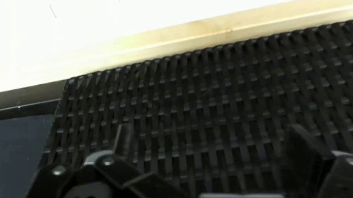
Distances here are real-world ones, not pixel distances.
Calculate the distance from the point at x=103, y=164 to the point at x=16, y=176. That's roughly 229 mm.
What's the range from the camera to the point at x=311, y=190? 138 mm, roughly.
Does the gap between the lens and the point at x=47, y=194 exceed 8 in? No.
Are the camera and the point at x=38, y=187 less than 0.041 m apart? No.
